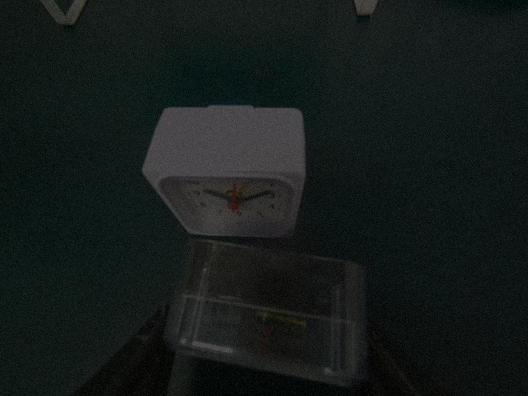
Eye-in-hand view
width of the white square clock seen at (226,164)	2.4 in
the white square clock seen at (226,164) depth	3.2 in
